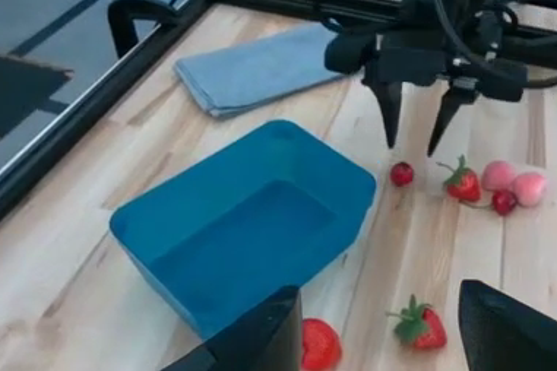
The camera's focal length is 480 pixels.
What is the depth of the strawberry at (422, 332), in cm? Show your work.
Actual size: about 3.7 cm
Edge pixels: (405, 309), (434, 348)
Size in pixels = sqrt((434 - 405)^2 + (348 - 309)^2) = 49 px
Distance = focal length * actual size / size in pixels = 480 * 3.7 / 49 = 36.2 cm
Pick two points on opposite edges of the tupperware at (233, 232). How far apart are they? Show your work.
Actual size: about 19.2 cm
Edge pixels: (147, 282), (354, 163)
Size in pixels = sqrt((354 - 147)^2 + (282 - 163)^2) = 239 px
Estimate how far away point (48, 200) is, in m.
0.445
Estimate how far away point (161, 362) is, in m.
0.352
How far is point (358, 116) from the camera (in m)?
0.558
